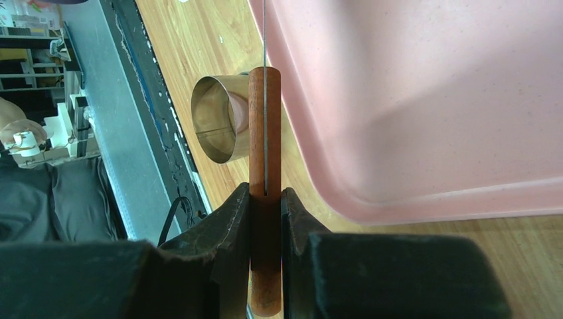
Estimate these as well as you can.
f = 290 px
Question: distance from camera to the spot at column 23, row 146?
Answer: ~27.4in.

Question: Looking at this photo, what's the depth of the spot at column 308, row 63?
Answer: ~6.9in.

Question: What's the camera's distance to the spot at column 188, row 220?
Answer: ~15.1in.

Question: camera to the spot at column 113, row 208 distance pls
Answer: ~42.6in.

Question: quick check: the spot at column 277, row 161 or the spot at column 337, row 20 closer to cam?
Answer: The spot at column 277, row 161.

